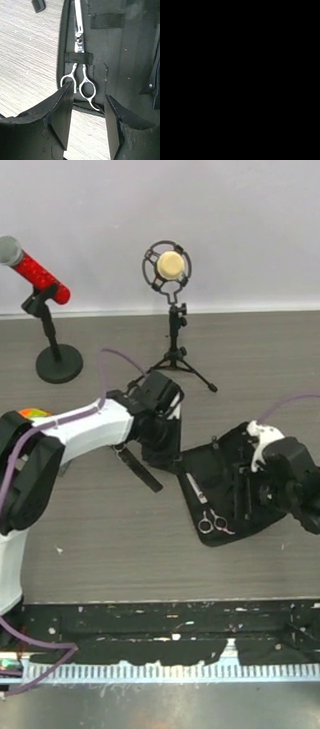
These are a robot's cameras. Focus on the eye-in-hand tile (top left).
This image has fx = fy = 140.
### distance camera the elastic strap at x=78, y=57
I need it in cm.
19.4 centimeters or so.

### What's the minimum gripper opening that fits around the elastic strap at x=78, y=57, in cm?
Approximately 1.5 centimeters.

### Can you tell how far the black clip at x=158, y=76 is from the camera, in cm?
Estimated at 16.0 centimeters.

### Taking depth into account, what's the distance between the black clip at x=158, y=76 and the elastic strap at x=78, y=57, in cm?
Estimated: 10.1 centimeters.

